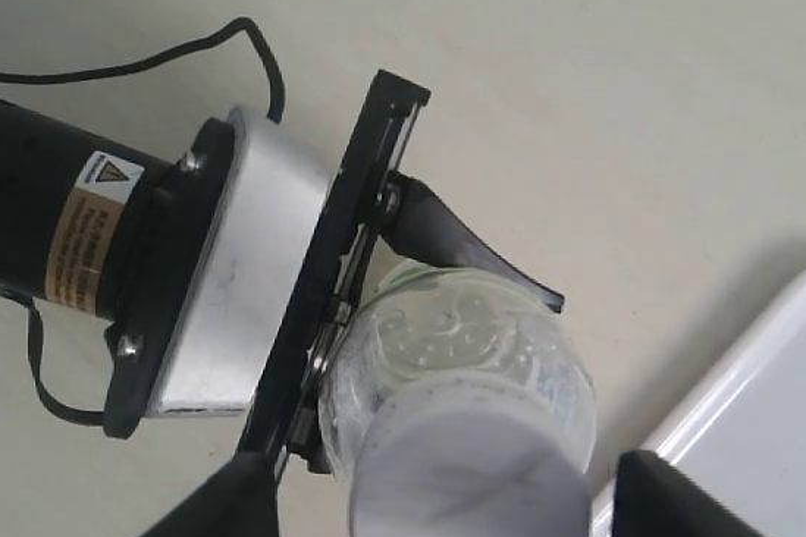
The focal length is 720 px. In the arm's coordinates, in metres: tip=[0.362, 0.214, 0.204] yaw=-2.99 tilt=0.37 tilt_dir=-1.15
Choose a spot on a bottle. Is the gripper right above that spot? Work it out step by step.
Bottle: pixel (457, 402)
Going straight down, the gripper lands at: (449, 507)
Offset right in the picture ~ 0.001 m
Offset up in the picture ~ 0.019 m
Picture right, in the arm's axes = (cos(yaw), sin(yaw)) = (cos(-2.99), sin(-2.99)) = (-0.989, -0.151)
Picture up, in the arm's axes = (-sin(yaw), cos(yaw)) = (0.151, -0.989)
Move = offset right * picture right + offset up * picture up = 0.001 * (-0.989, -0.151) + 0.019 * (0.151, -0.989) = (0.002, -0.019) m
Target = tip + move = (0.362, 0.214) + (0.002, -0.019) = (0.364, 0.195) m
Length of the move = sqrt(0.002**2 + (-0.019)**2) = 0.019 m
Lined up (within 0.02 m)? 0.019 < 0.02, so yes
